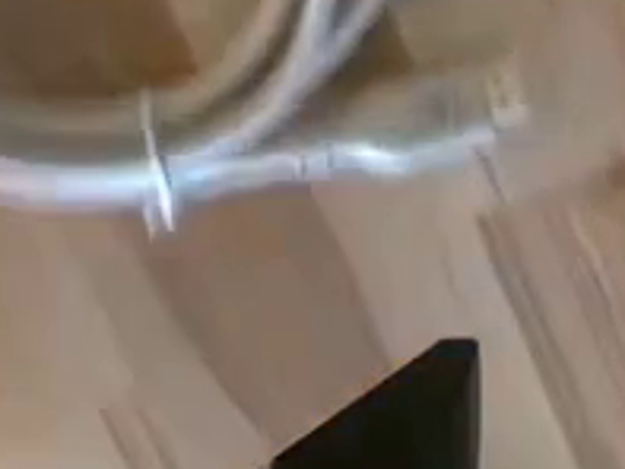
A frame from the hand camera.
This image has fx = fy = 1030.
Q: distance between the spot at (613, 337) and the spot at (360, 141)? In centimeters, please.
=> 8.1
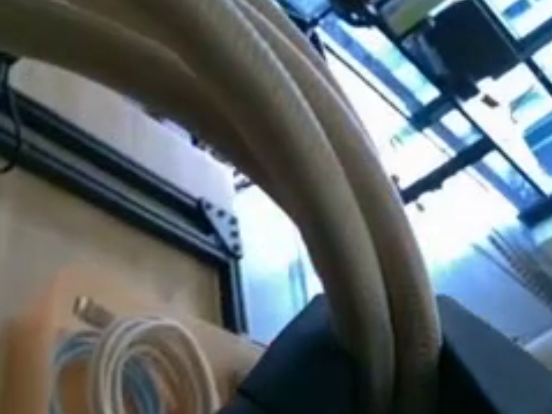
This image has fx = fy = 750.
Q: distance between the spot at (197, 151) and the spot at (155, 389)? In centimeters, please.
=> 37.4
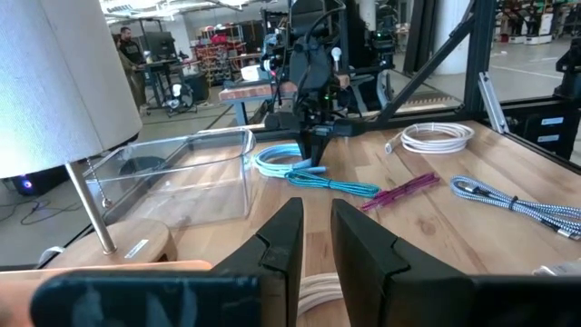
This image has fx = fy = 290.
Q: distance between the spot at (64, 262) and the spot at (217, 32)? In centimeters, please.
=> 495.8
